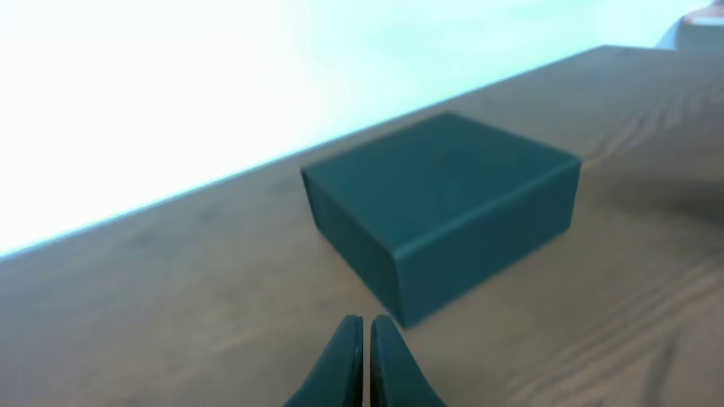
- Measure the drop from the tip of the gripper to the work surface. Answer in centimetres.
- To bring its tips level with the work surface, the hand must descend 17.1 cm.
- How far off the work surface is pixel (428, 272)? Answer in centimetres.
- Relative to the work surface, the height of pixel (428, 272) is 5.0 cm.
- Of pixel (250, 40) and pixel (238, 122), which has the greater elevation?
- The one that's higher is pixel (250, 40).
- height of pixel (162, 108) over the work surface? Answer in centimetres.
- Pixel (162, 108) is 12.3 cm above the work surface.
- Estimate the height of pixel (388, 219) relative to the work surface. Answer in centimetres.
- Measured up from the work surface, pixel (388, 219) is at 8.3 cm.
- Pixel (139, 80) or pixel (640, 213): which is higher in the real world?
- The one that's higher is pixel (139, 80).
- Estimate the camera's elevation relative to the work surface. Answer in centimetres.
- The camera is 25.0 cm above the work surface.
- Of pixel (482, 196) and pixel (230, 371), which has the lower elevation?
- Of pixel (482, 196) and pixel (230, 371), pixel (230, 371) is lower.
